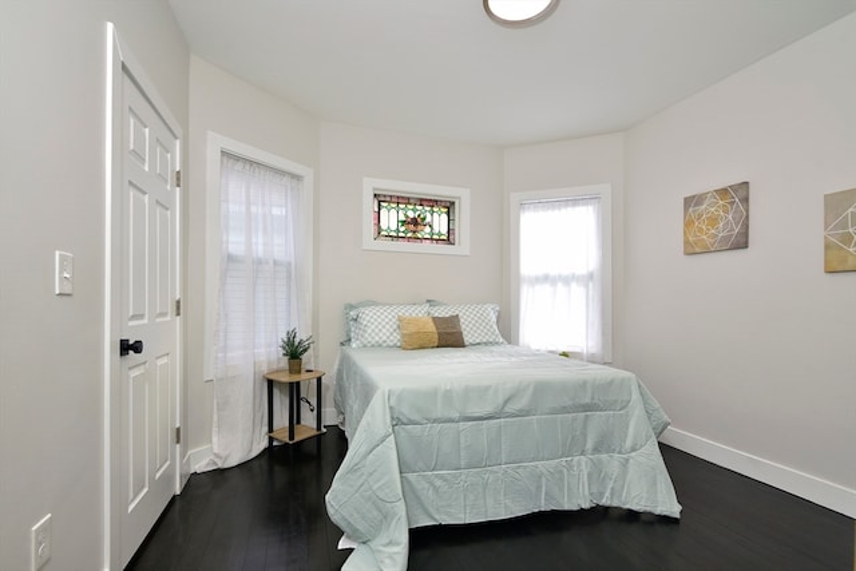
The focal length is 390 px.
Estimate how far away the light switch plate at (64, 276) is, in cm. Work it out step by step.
Endpoints: (64, 251), (64, 296)
Physical size ≈ 13.4 cm
Size in the image = 296 - 251 = 45 px
Distance = focal length · physical size / size in the image = 390 · 13.4 / 45 = 116.1 cm
